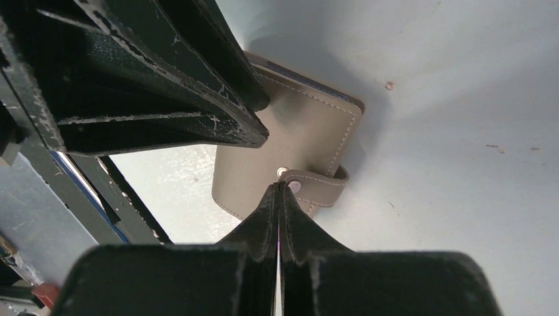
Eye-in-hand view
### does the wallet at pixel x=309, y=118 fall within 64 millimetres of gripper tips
yes

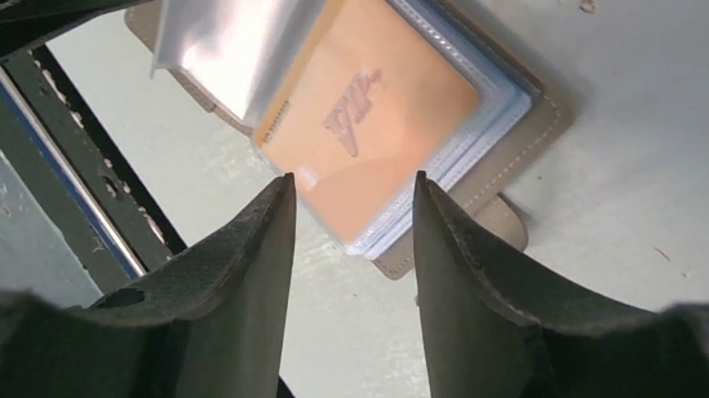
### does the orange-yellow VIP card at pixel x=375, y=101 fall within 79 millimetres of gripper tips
yes

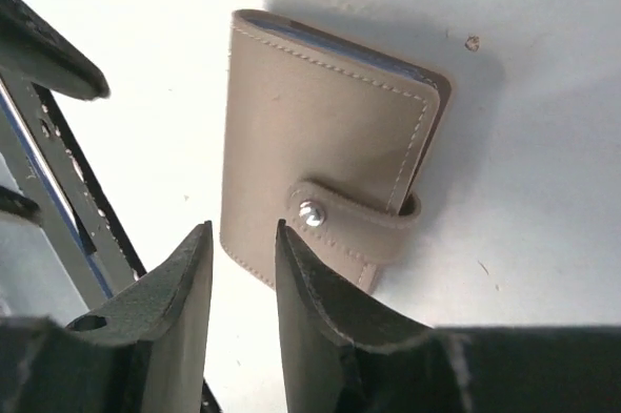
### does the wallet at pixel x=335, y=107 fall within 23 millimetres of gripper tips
no

